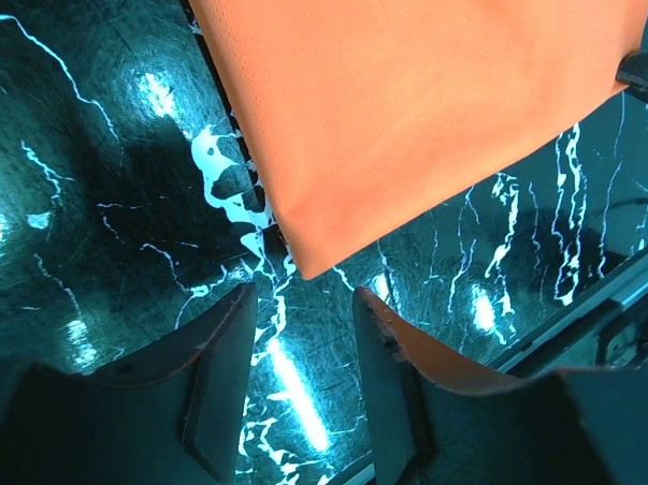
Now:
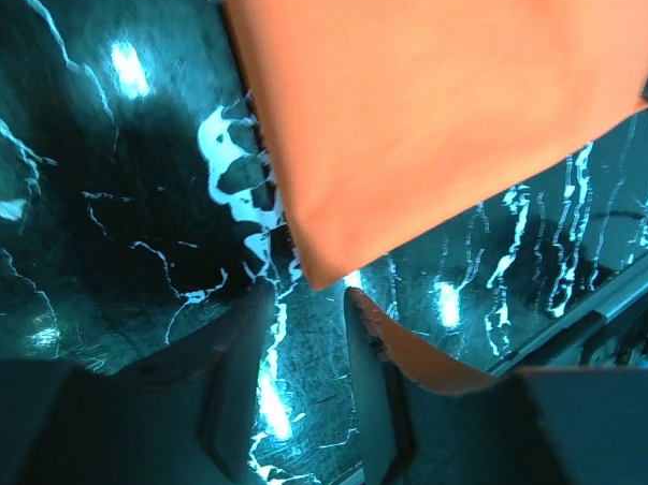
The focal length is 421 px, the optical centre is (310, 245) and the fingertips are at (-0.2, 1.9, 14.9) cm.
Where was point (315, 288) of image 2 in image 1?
[307, 281]
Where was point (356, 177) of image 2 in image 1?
[334, 175]
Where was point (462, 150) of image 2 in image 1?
[439, 146]
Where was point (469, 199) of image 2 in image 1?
[447, 189]
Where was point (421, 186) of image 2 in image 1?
[401, 181]
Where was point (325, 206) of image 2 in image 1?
[307, 204]
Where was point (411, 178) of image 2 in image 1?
[390, 175]
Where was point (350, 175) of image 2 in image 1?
[328, 174]
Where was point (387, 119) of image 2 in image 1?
[361, 123]
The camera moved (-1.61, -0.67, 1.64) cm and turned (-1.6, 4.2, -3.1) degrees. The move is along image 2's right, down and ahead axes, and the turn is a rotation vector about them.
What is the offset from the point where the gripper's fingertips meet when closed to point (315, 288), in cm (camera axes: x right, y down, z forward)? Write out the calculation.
Same point in image 1: (307, 281)
Lens distortion: small
Without the rotation = (307, 281) rotated by (1.6, -4.2, 3.1) degrees = (274, 268)
Disparity in x = 274 − 315 = -41 px
Pixels from centre = 274 − 310 = -36 px
Depth = (focal length × move right − pixels from centre × move ahead) / disparity = (421 × (-1.61) − (-36) × 1.64) / (-41) = (-677.81 − (-59.04)) / (-41) = -618.77 / (-41) = 15.1 cm
Right of the camera = (x − centre x) × depth / focal length = (315 − 310) × 15.1 / 421 = 0.2 cm
Down from the camera = (y − centre y) × depth / focal length = (288 − 245) × 15.1 / 421 = 1.5 cm
Offset = (right, down, depth) − fingertips = (0.2, 1.5, 15.1) − (-0.2, 1.9, 14.9) = (0.4, -0.4, 0.2) cm
Between the fingers? yes
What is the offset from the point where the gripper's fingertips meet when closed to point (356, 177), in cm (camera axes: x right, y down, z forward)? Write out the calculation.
Same point in image 1: (334, 175)
Lens distortion: small
Without the rotation = (334, 175) rotated by (1.6, -4.2, 3.1) degrees = (307, 164)
Disparity in x = 307 − 356 = -49 px
Pixels from centre = 307 − 310 = -3 px
Depth = (focal length × move right − pixels from centre × move ahead) / disparity = (421 × (-1.61) − (-3) × 1.64) / (-49) = (-677.81 − (-4.92)) / (-49) = -672.89 / (-49) = 13.7 cm
Right of the camera = (x − centre x) × depth / focal length = (356 − 310) × 13.7 / 421 = 1.5 cm
Down from the camera = (y − centre y) × depth / focal length = (177 − 245) × 13.7 / 421 = -2.2 cm
Offset = (right, down, depth) − fingertips = (1.5, -2.2, 13.7) − (-0.2, 1.9, 14.9) = (1.7, -4.1, -1.2) cm
Between the fingers? no
